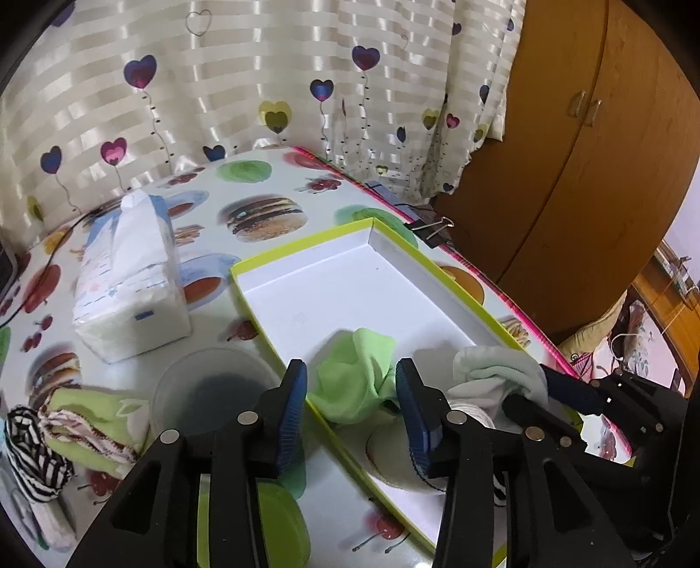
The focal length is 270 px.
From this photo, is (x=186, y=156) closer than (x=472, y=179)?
Yes

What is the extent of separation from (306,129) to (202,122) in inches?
8.24

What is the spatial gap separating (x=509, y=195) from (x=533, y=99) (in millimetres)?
354

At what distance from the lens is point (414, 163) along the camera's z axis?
74.2 centimetres

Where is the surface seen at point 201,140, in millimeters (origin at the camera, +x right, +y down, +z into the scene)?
(-264, -281, 368)

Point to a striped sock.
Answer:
(34, 455)

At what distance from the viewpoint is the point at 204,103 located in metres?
0.314

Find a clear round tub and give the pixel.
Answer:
(215,393)

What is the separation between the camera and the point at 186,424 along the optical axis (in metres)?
0.097

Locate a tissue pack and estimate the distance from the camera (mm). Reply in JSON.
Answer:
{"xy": [131, 279], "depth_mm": 129}

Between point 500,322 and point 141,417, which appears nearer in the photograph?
point 141,417

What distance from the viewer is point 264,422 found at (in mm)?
77

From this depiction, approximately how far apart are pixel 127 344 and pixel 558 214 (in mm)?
991

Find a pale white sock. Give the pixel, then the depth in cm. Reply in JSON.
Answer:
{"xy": [494, 375], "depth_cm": 13.4}

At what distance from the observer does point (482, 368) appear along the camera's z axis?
14.2 centimetres

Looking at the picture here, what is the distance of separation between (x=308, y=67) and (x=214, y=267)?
1.334 ft

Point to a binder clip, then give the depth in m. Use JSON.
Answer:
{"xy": [432, 230], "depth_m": 0.328}

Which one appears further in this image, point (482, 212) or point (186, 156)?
point (482, 212)

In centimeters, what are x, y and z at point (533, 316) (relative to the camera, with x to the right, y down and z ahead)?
(69.0, 7.3, 83.9)

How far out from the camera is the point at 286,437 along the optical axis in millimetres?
77

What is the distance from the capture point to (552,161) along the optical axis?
0.567 m

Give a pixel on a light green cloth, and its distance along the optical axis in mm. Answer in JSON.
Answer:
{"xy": [354, 375], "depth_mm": 147}

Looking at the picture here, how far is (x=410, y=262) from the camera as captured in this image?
9.71 inches
